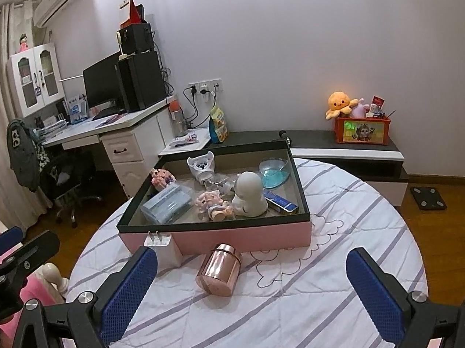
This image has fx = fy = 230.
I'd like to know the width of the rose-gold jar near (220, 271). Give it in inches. 1.7 inches
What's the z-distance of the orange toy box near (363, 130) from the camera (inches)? 45.3 inches
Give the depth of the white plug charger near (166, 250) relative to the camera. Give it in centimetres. 27.4 centimetres
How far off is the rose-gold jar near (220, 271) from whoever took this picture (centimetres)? 23.9 centimetres
